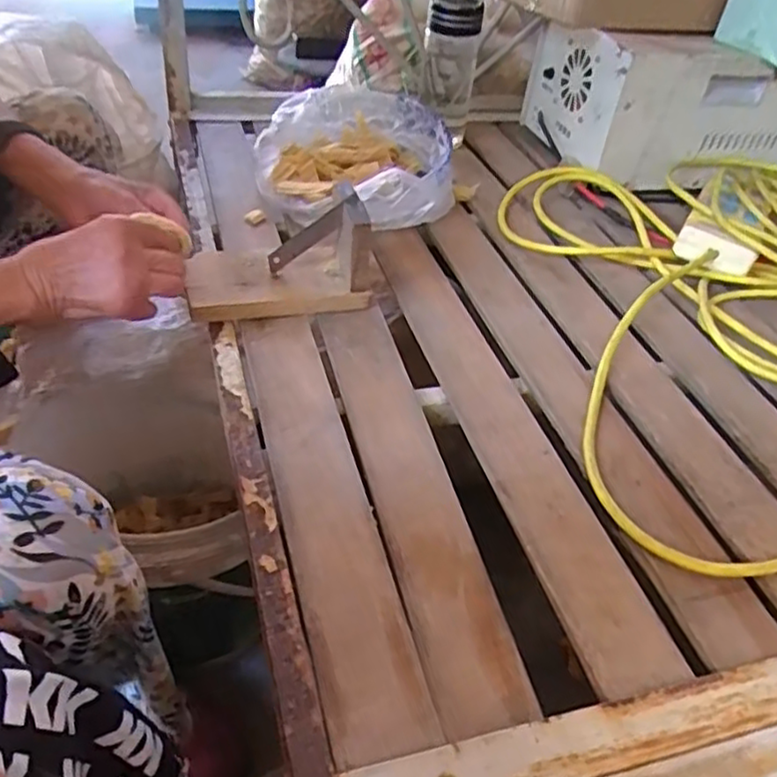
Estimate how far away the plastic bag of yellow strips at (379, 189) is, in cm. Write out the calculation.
Endpoints: (254, 158), (451, 158)
True span: about 23.6 cm
Apparent span = 451 - 254 = 197 px
Focal length: about 700 px
Depth = focal length * true span / apparent span = 700 * 23.6 / 197 = 83.9 cm
